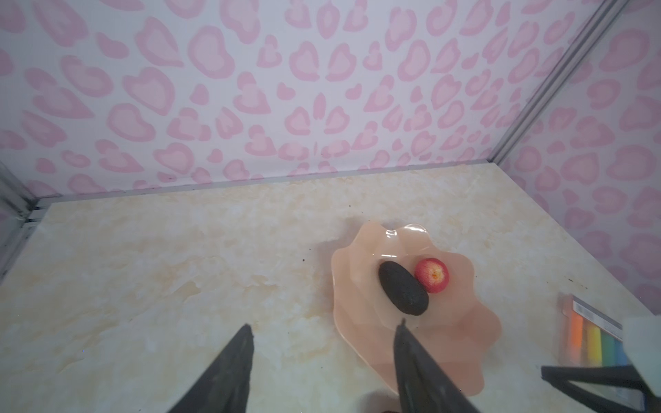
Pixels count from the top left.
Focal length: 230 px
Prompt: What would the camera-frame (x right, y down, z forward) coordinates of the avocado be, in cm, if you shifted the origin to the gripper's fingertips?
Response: (13.1, 7.4, 27.0)

